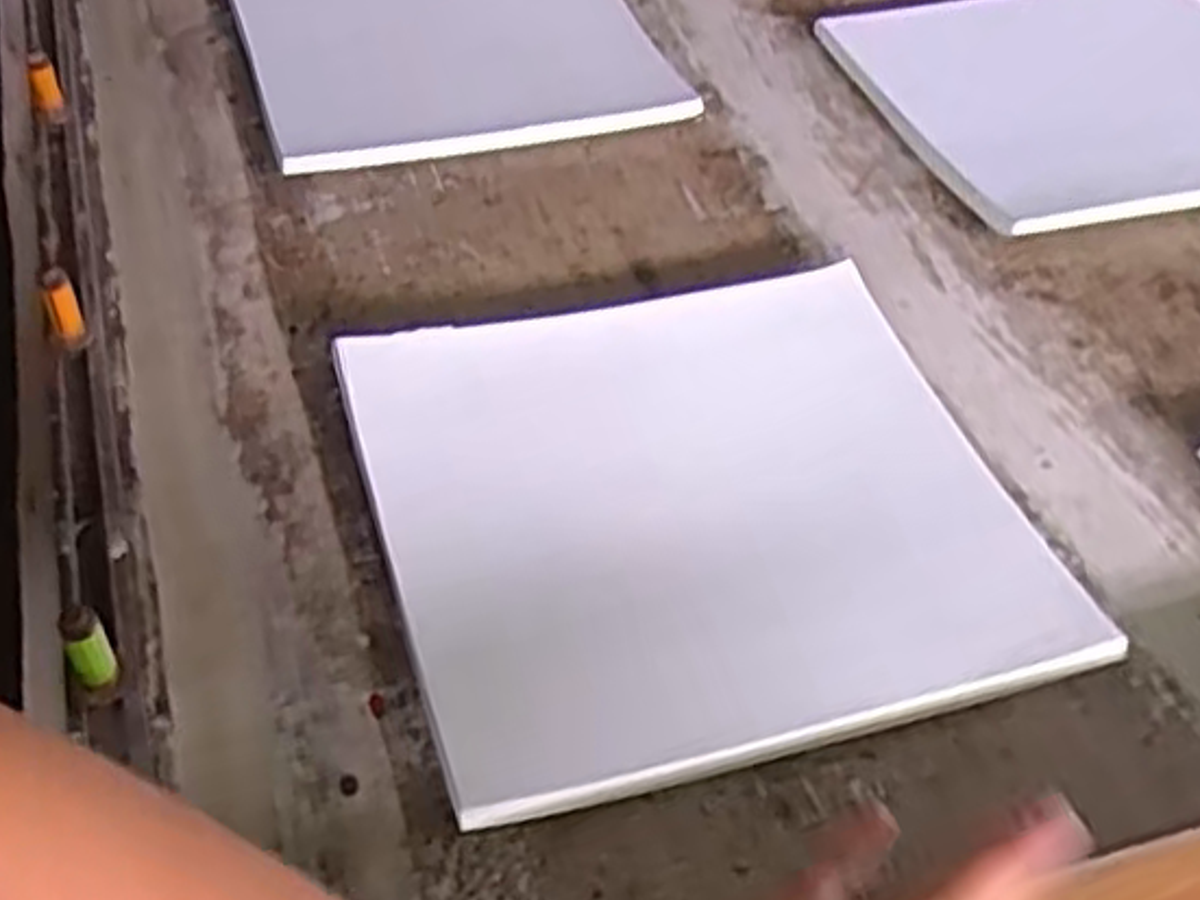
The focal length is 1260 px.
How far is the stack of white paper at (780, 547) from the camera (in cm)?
55.6
